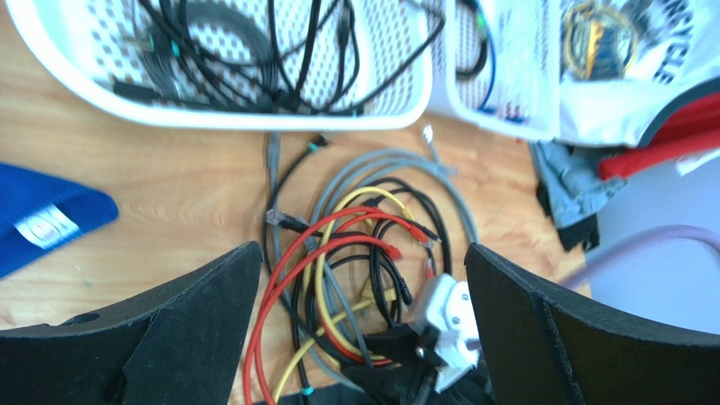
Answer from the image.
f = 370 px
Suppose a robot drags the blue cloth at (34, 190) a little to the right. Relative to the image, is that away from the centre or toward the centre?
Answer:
Toward the centre.
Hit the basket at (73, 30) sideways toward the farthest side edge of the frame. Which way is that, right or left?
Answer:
Right.
